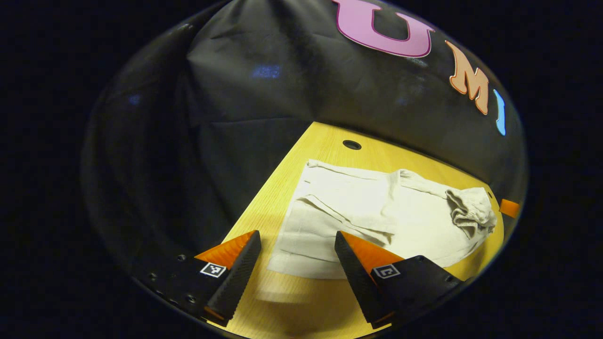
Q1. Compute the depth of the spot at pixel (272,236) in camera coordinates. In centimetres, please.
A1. I'd estimate 16.6 centimetres.

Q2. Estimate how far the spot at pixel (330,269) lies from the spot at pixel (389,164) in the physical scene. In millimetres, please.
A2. ~335 millimetres

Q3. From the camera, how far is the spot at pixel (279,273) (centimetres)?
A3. Estimated at 12.5 centimetres.

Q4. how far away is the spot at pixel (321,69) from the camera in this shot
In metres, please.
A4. Approximately 0.343 metres.

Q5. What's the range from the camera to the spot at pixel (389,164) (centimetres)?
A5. I'd say 35.3 centimetres.

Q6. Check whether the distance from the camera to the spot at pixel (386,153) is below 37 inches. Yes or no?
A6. yes

